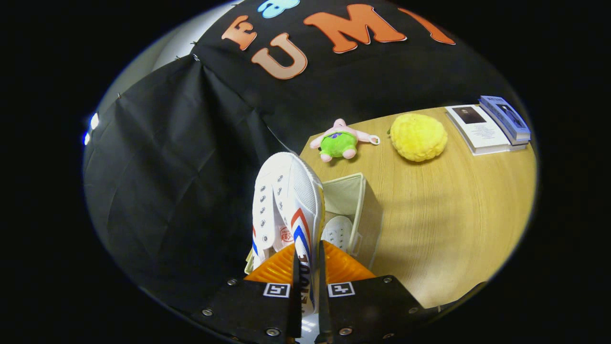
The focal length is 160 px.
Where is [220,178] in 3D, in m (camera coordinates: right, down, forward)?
(-0.518, 0.001, 0.808)

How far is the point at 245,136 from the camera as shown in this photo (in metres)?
0.959

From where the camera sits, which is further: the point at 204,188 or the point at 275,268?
the point at 204,188

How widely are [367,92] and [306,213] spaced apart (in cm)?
76.0

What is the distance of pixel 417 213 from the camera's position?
0.293 metres

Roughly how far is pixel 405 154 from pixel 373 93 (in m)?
0.467

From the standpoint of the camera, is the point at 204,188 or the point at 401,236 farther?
the point at 204,188

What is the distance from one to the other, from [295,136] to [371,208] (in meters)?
0.944

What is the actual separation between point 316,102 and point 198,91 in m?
0.817

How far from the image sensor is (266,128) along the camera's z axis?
3.477ft

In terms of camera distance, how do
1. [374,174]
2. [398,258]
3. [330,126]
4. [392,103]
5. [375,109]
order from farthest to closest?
[330,126] > [375,109] > [392,103] > [374,174] > [398,258]

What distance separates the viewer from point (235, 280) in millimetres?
62

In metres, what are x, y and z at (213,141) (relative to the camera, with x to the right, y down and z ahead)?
(-0.577, -0.252, 0.790)

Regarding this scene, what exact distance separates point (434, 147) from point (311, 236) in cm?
38.5

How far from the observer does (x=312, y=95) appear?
2.467ft

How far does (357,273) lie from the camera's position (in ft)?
0.261

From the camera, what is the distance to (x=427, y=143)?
0.975 feet

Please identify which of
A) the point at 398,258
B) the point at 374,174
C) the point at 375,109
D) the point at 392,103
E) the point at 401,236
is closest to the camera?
the point at 398,258

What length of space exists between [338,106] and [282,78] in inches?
14.84

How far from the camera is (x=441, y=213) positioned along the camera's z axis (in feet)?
0.822

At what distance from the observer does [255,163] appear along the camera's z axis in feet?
3.294

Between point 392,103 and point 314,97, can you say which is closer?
point 392,103

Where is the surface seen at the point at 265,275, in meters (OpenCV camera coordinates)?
(-0.029, 0.072, 0.079)
